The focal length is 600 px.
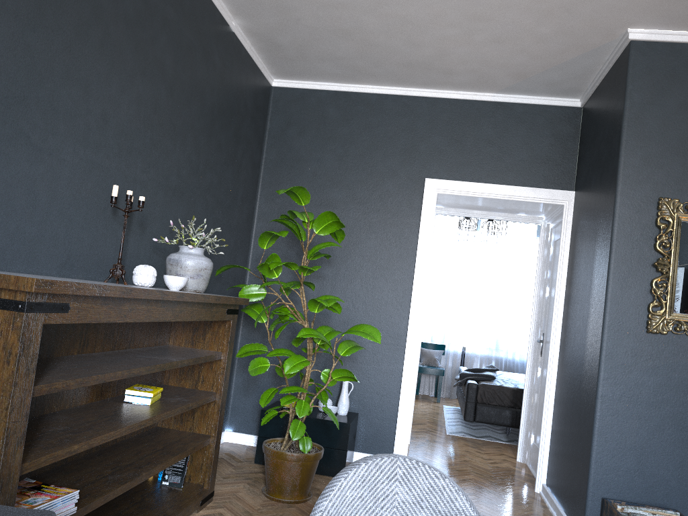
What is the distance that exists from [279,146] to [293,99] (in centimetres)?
41

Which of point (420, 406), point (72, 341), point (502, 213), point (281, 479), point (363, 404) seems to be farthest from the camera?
point (420, 406)

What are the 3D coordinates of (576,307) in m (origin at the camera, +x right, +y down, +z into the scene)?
(1.59, 0.27, 4.07)

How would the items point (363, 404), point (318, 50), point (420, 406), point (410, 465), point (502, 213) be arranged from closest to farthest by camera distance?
point (410, 465), point (318, 50), point (363, 404), point (502, 213), point (420, 406)

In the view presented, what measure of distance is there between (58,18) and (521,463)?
486 cm

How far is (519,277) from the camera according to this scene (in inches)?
352

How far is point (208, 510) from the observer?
128 inches

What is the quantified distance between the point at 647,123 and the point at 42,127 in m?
3.14

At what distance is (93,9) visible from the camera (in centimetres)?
249

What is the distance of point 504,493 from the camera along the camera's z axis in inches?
169

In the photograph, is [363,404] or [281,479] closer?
[281,479]

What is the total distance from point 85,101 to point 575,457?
3.34 meters

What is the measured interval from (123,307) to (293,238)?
8.99 ft

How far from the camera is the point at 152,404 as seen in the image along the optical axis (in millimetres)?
2861

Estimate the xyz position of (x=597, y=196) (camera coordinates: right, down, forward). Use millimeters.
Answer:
(1638, -459, 3848)

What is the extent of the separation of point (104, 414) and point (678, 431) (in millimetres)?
2974

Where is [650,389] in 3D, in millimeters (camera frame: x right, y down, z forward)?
(1708, 680, 3325)

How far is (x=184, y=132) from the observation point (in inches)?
137

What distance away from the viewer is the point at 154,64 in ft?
10.0

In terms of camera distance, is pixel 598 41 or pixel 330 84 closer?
pixel 598 41

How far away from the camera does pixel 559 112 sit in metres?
4.64

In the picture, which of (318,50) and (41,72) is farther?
(318,50)

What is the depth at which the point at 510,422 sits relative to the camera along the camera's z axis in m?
6.15
